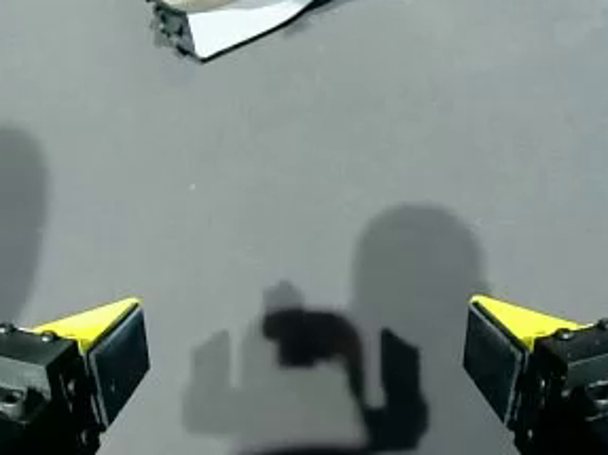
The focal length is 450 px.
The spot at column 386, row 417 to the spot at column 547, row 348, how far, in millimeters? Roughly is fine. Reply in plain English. I'd say 185 mm.
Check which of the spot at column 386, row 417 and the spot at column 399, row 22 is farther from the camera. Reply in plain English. My answer is the spot at column 399, row 22.
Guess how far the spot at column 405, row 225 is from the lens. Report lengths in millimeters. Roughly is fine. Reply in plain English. Roughly 259 mm.
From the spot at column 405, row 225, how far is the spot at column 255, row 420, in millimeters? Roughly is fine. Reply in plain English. About 145 mm, straight-line.
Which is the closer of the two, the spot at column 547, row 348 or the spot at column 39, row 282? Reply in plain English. Pretty sure it's the spot at column 547, row 348.
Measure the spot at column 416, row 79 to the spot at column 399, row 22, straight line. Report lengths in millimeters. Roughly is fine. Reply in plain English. Around 47 mm.
